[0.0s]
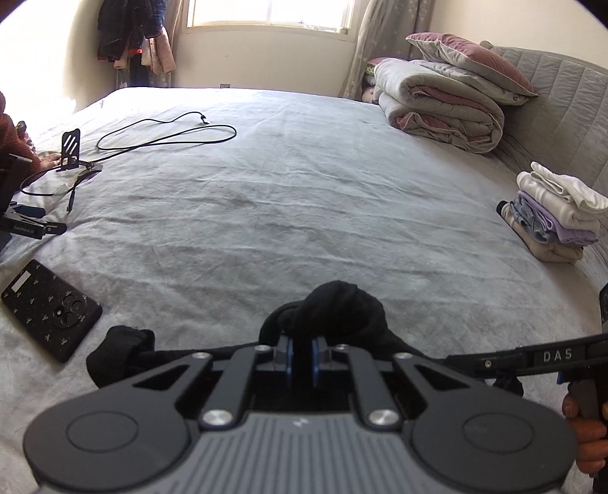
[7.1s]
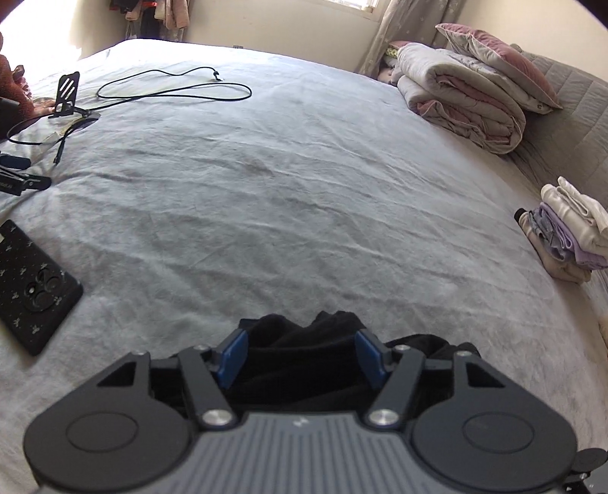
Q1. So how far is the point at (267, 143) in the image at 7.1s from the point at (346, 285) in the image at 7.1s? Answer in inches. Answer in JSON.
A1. {"value_in": 10.2}

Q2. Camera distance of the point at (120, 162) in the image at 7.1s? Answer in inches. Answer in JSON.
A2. {"value_in": 11.2}

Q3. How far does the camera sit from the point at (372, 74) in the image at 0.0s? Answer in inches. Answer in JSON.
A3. {"value_in": 67.5}

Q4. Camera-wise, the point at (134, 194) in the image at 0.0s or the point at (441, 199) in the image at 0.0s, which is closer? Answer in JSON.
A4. {"value": "point at (134, 194) in the image at 0.0s"}

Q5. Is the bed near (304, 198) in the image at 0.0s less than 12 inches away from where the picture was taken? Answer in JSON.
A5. {"value": false}

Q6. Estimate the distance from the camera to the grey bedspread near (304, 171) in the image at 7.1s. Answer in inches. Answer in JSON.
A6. {"value_in": 14.1}

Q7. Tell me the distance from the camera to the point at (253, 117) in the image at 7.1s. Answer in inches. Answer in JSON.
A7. {"value_in": 17.7}

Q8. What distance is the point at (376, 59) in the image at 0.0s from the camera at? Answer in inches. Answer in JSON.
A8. {"value_in": 66.5}

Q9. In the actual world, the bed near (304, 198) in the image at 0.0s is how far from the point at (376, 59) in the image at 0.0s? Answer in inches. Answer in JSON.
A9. {"value_in": 80.4}

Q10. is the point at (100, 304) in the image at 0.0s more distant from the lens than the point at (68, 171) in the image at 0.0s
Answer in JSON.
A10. {"value": false}

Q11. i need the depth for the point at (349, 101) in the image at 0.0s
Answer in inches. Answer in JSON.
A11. {"value_in": 48.8}

